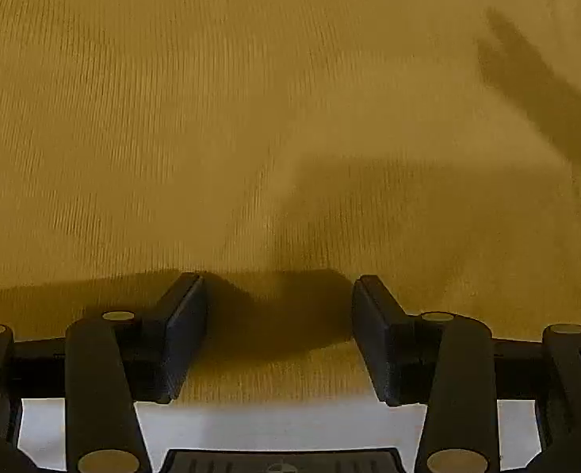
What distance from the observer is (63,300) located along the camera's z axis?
13.1 centimetres

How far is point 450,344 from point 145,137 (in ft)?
0.311

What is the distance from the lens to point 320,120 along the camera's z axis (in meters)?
0.170

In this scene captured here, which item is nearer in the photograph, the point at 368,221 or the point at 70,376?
the point at 70,376

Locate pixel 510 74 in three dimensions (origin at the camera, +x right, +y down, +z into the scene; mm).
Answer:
(82, -58, 202)

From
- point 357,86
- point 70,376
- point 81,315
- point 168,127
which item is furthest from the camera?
point 357,86

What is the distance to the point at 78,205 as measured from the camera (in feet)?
0.453

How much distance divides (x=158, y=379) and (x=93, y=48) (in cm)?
9.5

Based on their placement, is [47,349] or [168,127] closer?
[47,349]

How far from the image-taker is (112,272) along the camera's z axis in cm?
13.7

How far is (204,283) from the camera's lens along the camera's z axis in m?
0.139

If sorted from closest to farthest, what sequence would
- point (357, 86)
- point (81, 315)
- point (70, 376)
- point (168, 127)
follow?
1. point (70, 376)
2. point (81, 315)
3. point (168, 127)
4. point (357, 86)

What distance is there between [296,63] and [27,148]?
0.082 meters

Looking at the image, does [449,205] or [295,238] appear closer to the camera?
[295,238]

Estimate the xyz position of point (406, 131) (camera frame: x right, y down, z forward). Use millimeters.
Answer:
(36, -32, 179)

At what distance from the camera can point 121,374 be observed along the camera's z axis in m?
0.084

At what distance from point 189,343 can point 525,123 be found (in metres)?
0.146

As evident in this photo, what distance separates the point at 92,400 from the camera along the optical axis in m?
0.077

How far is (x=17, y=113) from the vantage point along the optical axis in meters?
0.137

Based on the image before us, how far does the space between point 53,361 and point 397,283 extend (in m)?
0.101

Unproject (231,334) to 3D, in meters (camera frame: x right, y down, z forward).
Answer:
(-0.014, 0.024, 0.144)

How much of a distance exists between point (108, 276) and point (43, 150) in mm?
36

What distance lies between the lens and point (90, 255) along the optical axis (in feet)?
0.447
